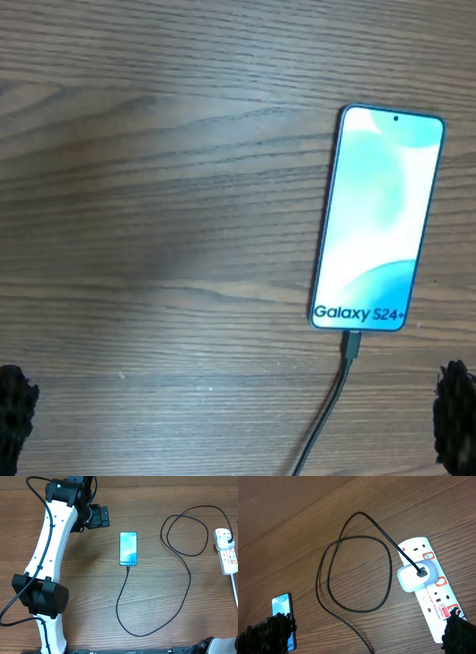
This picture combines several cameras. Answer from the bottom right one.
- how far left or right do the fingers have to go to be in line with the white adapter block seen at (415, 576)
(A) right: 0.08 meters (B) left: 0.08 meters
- (A) right: 0.08 meters
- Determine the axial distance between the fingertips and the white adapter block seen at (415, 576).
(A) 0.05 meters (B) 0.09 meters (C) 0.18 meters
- (C) 0.18 meters
